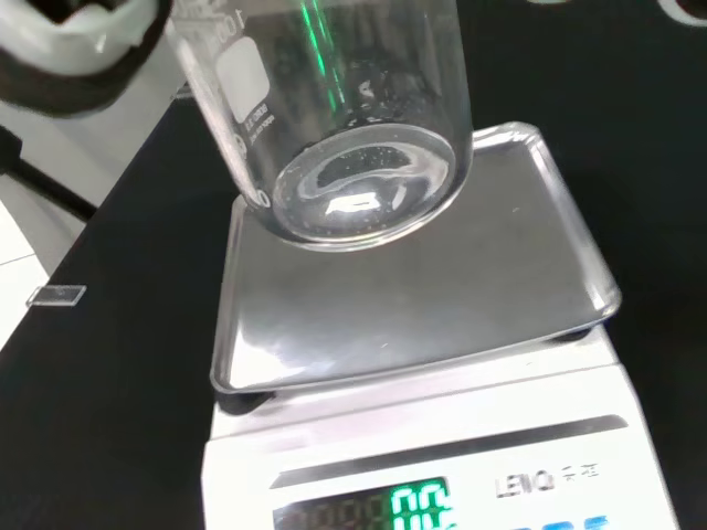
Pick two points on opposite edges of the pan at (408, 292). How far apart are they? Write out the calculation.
Actual size ≈ 18.9 cm
Edges: (219, 316), (581, 216)
Size in pixels = √((581 − 219)² + (316 − 216)²) = 376 px
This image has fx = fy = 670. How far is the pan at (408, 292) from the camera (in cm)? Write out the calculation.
Depth = focal length × actual size ÷ size in pixels = 670 × 18.9 ÷ 376 = 33.7 cm
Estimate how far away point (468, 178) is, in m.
0.383
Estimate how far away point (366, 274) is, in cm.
35.0
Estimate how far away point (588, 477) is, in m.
0.255
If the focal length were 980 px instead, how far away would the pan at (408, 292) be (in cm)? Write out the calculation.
Depth = focal length × actual size ÷ size in pixels = 980 × 18.9 ÷ 376 = 49.3 cm
